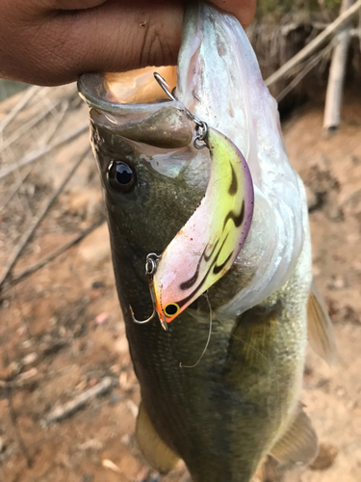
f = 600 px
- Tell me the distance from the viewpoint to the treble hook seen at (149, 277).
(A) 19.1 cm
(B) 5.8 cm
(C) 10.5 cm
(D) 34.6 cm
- A
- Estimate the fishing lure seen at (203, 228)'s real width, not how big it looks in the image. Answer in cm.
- 1.9 cm.
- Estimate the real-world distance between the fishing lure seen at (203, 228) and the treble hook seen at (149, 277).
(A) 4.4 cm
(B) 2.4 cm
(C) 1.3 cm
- B
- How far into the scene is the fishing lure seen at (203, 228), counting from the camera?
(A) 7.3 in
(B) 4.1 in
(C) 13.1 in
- A
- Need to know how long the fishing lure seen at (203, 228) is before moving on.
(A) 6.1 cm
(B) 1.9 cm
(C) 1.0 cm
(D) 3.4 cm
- A
